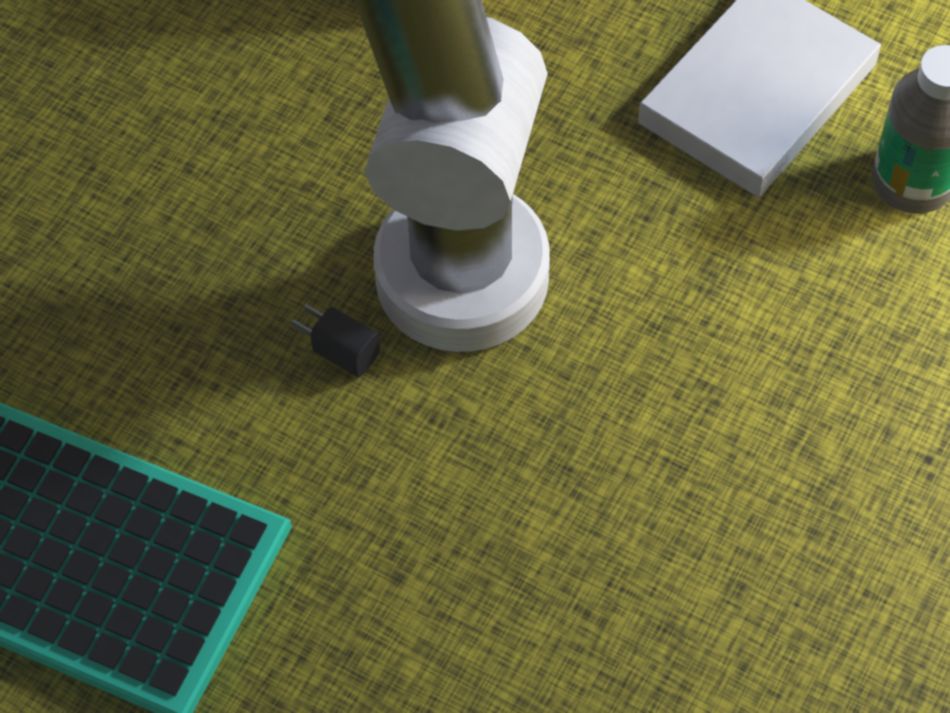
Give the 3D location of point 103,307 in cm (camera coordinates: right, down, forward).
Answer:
(-22.7, -3.0, 127.1)

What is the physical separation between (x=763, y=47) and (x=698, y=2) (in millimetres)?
70

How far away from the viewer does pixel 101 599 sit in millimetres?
1156

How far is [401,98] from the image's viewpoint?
1081 mm

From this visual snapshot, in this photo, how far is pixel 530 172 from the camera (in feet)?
4.320

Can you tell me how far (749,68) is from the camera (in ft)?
4.356

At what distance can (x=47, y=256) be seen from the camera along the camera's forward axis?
128.9cm

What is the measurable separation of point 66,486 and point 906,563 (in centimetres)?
48.0

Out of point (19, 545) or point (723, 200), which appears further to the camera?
point (723, 200)

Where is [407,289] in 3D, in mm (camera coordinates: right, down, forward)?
(-40, -40, 1233)

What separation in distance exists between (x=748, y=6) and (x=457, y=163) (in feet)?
1.129

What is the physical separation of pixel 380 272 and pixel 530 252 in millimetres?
90

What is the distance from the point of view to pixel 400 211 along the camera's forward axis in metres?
1.145

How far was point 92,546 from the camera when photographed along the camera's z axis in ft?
3.847

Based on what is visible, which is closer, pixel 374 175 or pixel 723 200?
pixel 374 175

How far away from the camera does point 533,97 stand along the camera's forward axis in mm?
1132

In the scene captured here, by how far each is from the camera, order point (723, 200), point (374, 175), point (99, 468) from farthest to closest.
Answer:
point (723, 200) > point (99, 468) > point (374, 175)

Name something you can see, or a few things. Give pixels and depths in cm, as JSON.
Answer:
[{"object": "box", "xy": [758, 87], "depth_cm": 132.0}]
